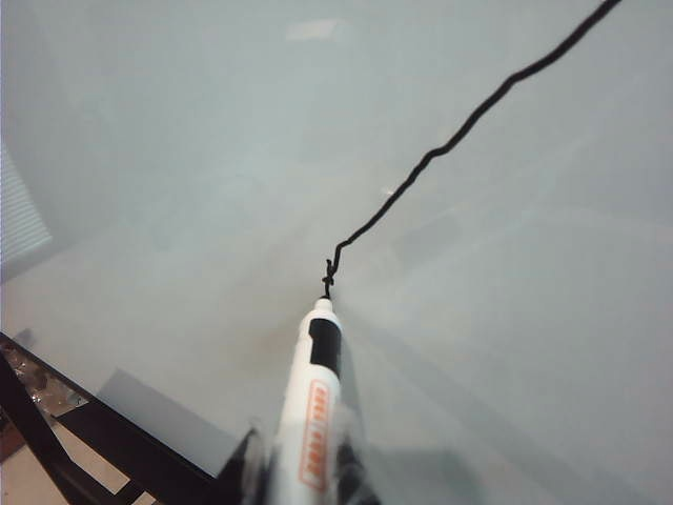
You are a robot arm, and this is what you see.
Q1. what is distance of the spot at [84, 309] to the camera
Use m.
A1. 0.413 m or so.

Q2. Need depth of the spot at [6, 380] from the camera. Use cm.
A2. Its depth is about 78.0 cm.

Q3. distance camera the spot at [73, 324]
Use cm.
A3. 44.3 cm from the camera.

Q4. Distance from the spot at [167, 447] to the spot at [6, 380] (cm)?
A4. Straight line: 52.4 cm.

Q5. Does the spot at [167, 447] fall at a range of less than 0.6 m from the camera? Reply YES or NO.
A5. YES

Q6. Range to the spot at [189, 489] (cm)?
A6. Close to 39.8 cm.

